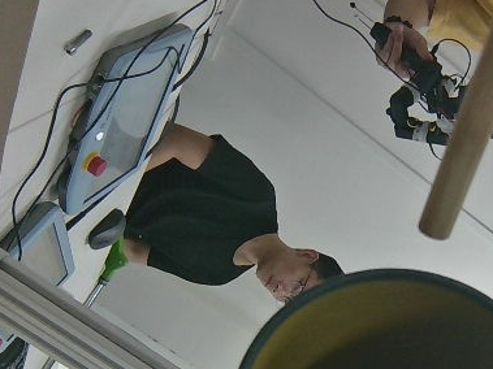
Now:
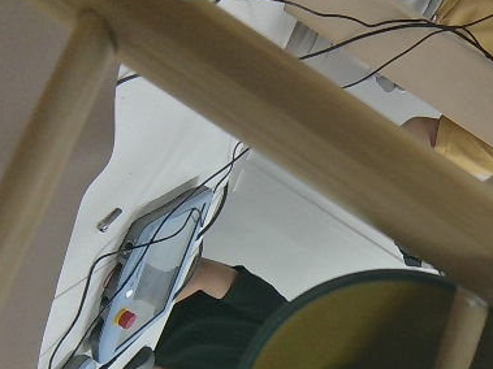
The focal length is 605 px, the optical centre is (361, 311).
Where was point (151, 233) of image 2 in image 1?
[124, 66]
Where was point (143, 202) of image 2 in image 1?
[115, 30]
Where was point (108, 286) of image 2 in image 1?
[76, 125]
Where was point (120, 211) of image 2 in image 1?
[90, 33]
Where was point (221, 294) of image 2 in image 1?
[197, 164]
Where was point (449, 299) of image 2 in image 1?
moved
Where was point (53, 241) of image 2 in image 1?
[14, 17]
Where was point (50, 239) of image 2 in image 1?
[10, 13]
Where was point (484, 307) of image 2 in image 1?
moved
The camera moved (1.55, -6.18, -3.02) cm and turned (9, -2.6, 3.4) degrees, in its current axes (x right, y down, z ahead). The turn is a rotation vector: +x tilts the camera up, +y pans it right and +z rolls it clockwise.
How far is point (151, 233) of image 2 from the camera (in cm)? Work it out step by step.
Same point in image 1: (124, 66)
Lens distortion: small
Corrected for the turn = (124, 66) rotated by (-9, 2.6, -3.4) degrees = (155, 186)
Parallax in y = 186 - 233 = -47 px
Pixels from centre = 186 - 311 = -125 px
Depth = (focal length × move down - pixels from centre × move ahead) / parallax = (605 × (-6.18) - (-125) × (-3.02)) / (-47) = (-3738.9 - 377.5) / (-47) = -4116.4 / (-47) = 87.6 cm
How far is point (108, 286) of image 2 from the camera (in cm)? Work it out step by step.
Same point in image 1: (76, 125)
Lens distortion: small
Corrected for the turn = (76, 125) rotated by (-9, 2.6, -3.4) degrees = (110, 243)
Parallax in y = 243 - 286 = -43 px
Pixels from centre = 243 - 311 = -68 px
Depth = (focal length × move down - pixels from centre × move ahead) / parallax = (605 × (-6.18) - (-68) × (-3.02)) / (-43) = (-3738.9 - 205.36) / (-43) = -3944.26 / (-43) = 91.7 cm
